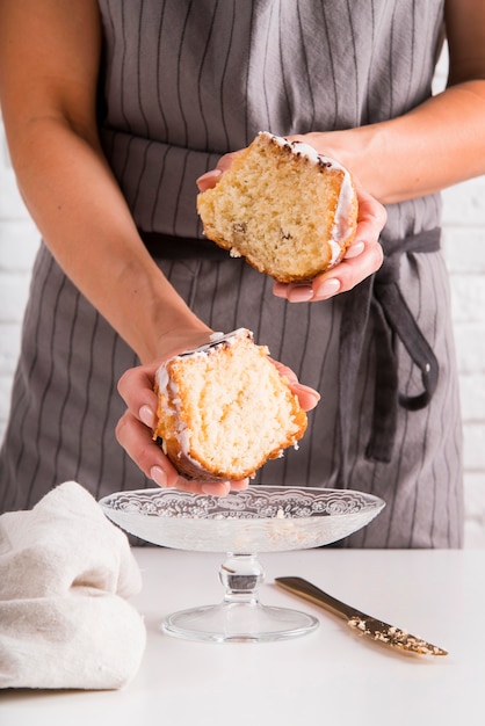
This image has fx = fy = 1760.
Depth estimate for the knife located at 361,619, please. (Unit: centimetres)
137.2 cm
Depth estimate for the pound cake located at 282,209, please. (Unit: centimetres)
135.7 cm
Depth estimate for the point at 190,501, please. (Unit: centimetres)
150.9 cm
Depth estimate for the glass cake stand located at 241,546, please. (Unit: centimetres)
136.6 cm
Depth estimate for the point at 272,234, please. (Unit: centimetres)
136.4 cm
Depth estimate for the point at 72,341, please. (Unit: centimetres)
178.3 cm
